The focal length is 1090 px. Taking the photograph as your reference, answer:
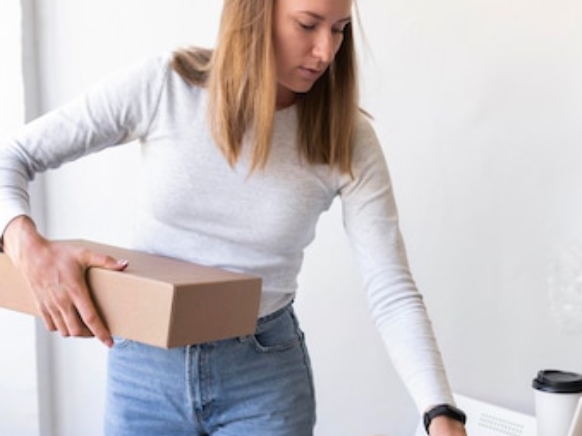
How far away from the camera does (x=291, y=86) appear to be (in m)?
1.70

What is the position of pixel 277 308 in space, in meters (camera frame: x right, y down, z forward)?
(-0.02, 0.15, 1.78)

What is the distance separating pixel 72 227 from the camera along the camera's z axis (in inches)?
106

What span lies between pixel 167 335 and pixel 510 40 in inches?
60.1

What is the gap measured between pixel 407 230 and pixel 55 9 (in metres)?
1.00

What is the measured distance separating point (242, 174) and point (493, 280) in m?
1.13

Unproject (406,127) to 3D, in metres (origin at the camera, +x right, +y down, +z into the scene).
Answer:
(0.27, -0.21, 2.63)

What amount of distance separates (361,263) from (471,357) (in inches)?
40.8

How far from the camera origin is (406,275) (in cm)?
170

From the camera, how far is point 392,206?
5.77 feet

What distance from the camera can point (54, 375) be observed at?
9.01 ft

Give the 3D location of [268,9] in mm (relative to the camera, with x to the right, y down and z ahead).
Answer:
(-34, -314, 1660)

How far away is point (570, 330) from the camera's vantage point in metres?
2.53

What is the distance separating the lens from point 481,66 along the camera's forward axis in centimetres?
261

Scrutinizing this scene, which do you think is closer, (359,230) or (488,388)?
(359,230)

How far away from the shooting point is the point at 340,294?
8.77ft

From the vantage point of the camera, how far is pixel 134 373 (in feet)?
5.65

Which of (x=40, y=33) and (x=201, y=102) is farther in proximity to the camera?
(x=40, y=33)

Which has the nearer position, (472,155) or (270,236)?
(270,236)

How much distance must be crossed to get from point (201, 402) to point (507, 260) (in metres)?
1.19

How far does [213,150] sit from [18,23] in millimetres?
1051
